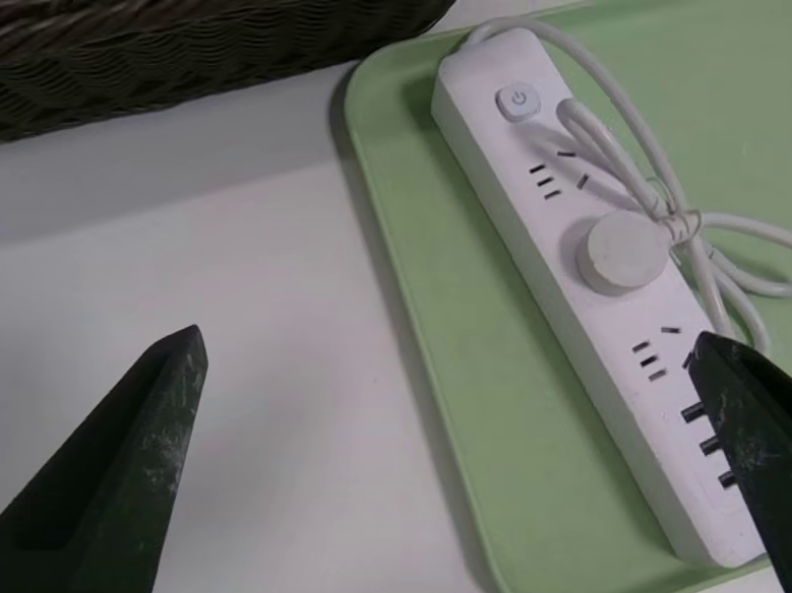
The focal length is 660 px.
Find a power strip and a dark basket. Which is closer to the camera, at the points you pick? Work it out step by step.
Power strip: at (626, 331), depth ≈ 25.7 cm
Dark basket: at (25, 79), depth ≈ 23.3 cm
Depths: 23.3 < 25.7
Closer: dark basket
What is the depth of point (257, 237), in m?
0.291
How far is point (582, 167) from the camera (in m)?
0.270
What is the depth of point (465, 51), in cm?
28.0
